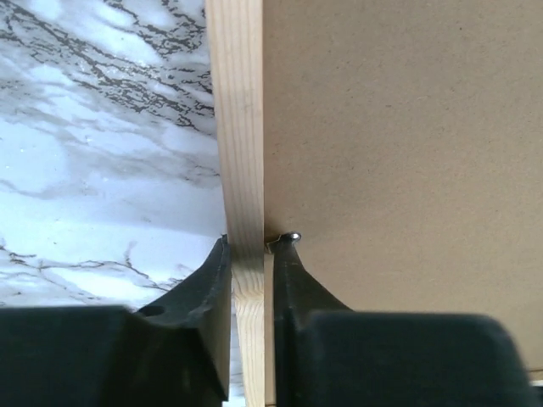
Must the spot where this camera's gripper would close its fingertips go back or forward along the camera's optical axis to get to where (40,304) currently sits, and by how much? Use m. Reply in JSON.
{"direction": "forward", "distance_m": 0.026}

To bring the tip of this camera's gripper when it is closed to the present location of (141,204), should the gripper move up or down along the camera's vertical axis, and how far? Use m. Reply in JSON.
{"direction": "up", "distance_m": 0.020}

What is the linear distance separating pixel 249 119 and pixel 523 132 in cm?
11.2

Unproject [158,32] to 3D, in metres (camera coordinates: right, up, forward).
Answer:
(-0.034, 0.051, 0.097)

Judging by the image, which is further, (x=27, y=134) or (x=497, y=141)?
(x=497, y=141)

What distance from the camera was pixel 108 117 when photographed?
4.41 inches

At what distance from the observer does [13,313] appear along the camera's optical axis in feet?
0.105

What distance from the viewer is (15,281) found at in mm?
161

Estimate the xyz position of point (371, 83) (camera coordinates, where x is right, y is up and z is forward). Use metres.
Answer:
(0.033, 0.042, 0.112)

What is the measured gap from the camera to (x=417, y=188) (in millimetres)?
146

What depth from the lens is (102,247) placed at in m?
0.152

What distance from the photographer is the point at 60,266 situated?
157 millimetres

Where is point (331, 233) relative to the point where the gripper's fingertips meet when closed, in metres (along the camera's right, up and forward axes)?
(0.034, 0.006, 0.009)

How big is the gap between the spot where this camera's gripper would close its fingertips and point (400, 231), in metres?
0.070

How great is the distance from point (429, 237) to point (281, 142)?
0.317 ft

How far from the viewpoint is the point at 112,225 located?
0.144m

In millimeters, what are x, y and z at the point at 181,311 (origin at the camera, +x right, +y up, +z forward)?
(-21, -24, 77)

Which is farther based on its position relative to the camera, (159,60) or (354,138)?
(354,138)

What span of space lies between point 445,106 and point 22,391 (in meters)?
0.137

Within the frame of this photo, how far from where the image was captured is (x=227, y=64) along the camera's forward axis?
0.095 m

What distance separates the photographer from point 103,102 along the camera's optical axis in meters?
0.108

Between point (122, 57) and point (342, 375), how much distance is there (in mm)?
105

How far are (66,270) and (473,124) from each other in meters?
0.191

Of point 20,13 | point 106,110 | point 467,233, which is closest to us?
point 20,13

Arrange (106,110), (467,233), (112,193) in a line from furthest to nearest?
(467,233) > (112,193) > (106,110)

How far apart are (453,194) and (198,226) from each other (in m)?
0.117

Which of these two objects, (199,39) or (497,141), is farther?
(497,141)
